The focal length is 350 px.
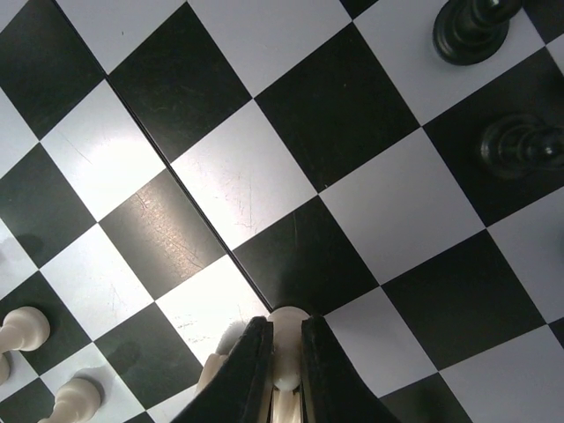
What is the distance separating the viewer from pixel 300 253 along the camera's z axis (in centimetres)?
10.0

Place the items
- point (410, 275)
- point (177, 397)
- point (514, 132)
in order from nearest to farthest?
1. point (514, 132)
2. point (410, 275)
3. point (177, 397)

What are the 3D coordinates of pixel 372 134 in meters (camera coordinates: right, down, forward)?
(0.023, -0.020, 0.090)

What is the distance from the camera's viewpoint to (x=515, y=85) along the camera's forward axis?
0.08 metres

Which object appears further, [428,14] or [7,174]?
[7,174]

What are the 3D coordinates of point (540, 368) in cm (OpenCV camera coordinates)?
(7.1, 4.4, 9.4)

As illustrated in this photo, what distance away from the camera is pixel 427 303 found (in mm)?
96

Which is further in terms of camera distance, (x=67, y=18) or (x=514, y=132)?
(x=67, y=18)

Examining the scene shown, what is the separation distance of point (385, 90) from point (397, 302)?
5.8cm

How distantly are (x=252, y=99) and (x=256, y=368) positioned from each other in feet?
0.22

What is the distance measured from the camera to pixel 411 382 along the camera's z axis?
0.10m

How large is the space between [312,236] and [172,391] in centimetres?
7.6

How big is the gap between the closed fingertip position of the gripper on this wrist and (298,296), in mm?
12

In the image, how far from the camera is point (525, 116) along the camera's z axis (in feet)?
0.26

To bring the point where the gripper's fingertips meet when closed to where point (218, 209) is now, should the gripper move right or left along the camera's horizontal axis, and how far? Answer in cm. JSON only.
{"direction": "left", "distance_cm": 2.0}

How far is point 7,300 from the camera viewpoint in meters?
0.12

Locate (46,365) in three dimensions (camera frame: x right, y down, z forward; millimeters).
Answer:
(-89, 58, 128)

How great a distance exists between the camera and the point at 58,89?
0.10 metres

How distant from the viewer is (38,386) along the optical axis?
0.431ft

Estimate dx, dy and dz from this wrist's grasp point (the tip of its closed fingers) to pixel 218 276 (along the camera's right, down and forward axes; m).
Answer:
(-0.021, -0.014, 0.011)

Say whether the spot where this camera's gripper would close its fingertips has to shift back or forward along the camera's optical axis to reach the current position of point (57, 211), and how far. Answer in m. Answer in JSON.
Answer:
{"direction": "forward", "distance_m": 0.018}

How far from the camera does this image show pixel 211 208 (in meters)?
0.10

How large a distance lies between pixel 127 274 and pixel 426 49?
4.29 inches

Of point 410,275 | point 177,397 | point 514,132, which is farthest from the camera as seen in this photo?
point 177,397

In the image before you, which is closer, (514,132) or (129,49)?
(514,132)

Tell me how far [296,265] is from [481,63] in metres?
0.07

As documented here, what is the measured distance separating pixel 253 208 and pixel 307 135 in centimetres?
2.6
